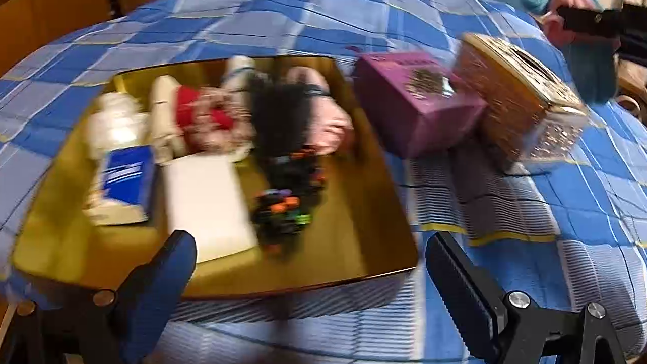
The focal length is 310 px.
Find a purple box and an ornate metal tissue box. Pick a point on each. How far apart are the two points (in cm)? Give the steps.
Purple box: at (414, 102), depth ≈ 27.7 cm
Ornate metal tissue box: at (520, 107), depth ≈ 26.2 cm
Offset in the image plane ≈ 11.7 cm
Depth offset = 27.7 - 26.2 = 1.5 cm
Straight-line distance = sqrt(offset in the image plane^2 + depth offset^2) = sqrt(11.7^2 + 1.5^2) = 11.8 cm
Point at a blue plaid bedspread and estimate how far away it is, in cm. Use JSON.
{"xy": [540, 213], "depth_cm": 25.0}
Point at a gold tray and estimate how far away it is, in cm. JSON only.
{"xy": [364, 248], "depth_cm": 22.4}
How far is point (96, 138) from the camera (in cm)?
25.1
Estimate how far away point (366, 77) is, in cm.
34.3
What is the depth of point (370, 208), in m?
0.243
